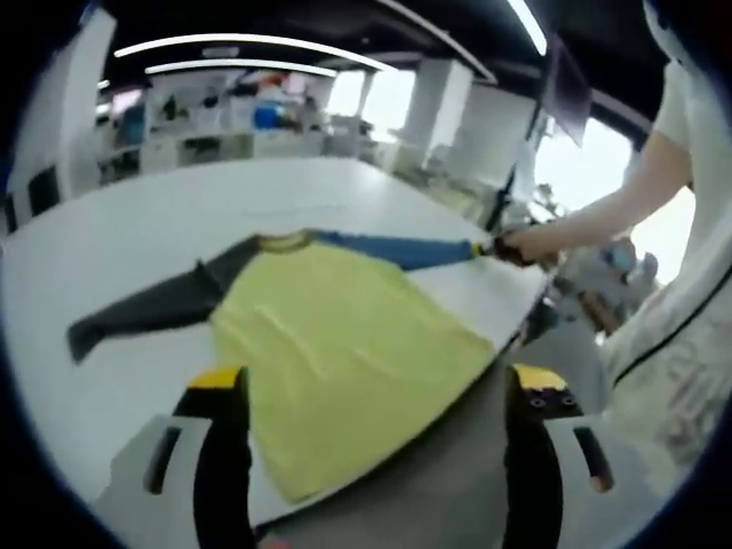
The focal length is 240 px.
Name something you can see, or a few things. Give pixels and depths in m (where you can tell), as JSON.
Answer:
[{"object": "dark grey sleeve", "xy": [149, 311]}, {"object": "white table", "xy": [126, 240]}, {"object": "blue sleeve", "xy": [395, 248], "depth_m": 0.563}, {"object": "garment", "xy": [343, 343], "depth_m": 0.319}]

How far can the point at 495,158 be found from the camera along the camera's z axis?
430.0cm

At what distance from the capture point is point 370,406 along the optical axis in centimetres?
25.3

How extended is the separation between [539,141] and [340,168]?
4.489 meters

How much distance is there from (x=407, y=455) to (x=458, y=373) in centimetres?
14.6

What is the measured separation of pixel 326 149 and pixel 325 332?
8.665 feet

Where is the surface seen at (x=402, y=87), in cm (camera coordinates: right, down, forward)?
(68.1, -466.6, 503.9)

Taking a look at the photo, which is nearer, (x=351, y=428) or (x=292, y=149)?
(x=351, y=428)

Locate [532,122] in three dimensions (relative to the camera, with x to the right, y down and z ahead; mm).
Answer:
(666, -614, 739)

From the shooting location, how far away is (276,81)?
606.1 centimetres

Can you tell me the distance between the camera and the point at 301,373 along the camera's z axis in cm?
26.5

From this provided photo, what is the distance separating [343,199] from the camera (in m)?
0.754

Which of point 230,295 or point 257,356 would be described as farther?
point 230,295

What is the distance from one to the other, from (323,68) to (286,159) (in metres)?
8.116

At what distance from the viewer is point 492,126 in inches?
161.53

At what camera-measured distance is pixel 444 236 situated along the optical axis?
70.6 cm

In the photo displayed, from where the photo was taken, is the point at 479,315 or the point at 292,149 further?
the point at 292,149

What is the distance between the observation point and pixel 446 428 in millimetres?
247
